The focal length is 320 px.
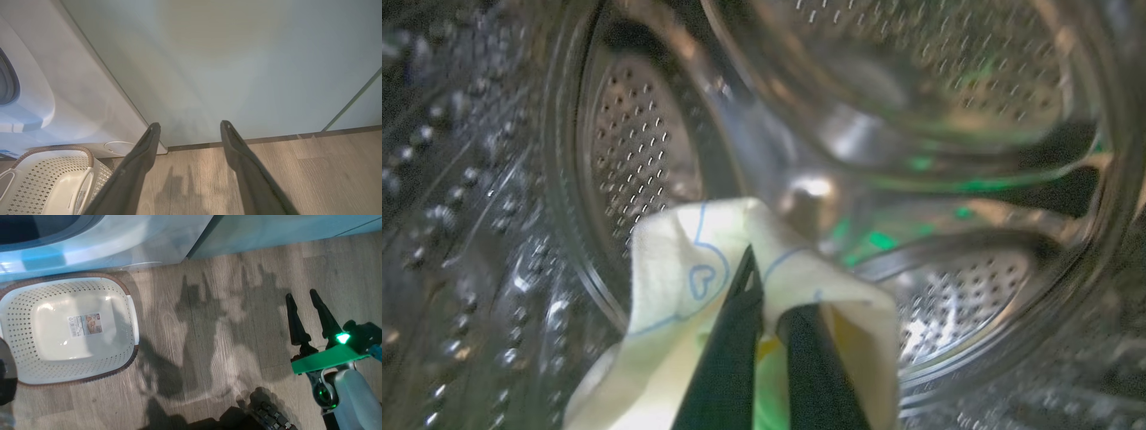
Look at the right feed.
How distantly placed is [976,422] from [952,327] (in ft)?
0.25

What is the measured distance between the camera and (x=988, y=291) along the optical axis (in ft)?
0.91

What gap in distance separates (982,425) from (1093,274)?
153 millimetres

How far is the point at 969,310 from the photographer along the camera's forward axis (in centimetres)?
28.3

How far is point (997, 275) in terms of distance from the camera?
271mm

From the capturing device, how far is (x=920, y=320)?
0.955 ft

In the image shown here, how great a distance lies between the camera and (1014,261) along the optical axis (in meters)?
0.27

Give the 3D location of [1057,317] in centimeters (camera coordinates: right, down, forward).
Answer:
(24.3, 8.6, 24.7)

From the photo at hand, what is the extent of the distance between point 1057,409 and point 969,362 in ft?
0.23

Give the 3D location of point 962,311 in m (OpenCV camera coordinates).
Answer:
(0.183, 0.089, 0.285)

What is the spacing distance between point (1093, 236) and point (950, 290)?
0.387 ft

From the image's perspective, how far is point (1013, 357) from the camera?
0.26 m

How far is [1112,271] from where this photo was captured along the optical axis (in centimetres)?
22.9

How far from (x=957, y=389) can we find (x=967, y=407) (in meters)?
0.01

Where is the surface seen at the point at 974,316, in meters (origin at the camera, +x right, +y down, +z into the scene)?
(0.194, 0.093, 0.283)

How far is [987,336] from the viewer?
279 mm

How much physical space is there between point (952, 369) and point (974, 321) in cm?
4.9

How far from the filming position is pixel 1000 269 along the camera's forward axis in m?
0.27
